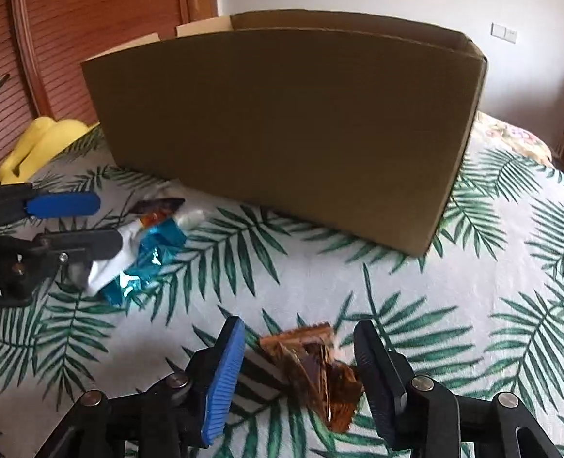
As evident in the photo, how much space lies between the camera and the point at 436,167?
0.124 metres

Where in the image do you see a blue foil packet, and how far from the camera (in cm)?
(147,261), 16.2 cm

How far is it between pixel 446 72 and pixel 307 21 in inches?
11.10

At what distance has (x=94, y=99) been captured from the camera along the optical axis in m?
0.219

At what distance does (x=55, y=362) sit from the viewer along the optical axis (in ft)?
0.419

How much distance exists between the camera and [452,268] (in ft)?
0.528

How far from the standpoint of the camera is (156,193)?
21.6 cm

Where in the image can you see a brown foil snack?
(317,367)

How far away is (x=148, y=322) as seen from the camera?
14.9 centimetres

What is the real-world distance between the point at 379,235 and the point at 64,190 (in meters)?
0.313

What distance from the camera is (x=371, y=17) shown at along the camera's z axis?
0.261 metres

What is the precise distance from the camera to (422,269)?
16.3 centimetres

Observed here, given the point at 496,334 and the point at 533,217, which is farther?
the point at 533,217

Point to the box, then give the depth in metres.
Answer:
(297, 120), 0.146 metres

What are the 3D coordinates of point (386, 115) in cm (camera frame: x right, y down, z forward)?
(4.6, -5.1, 12.1)

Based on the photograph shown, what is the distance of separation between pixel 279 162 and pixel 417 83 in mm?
91

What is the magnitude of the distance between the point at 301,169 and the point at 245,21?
0.994 feet

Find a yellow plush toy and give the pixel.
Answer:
[40,145]

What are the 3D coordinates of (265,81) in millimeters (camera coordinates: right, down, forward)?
(-9, -74, 137)

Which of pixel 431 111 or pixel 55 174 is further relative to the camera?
pixel 55 174

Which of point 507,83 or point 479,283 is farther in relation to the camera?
point 507,83
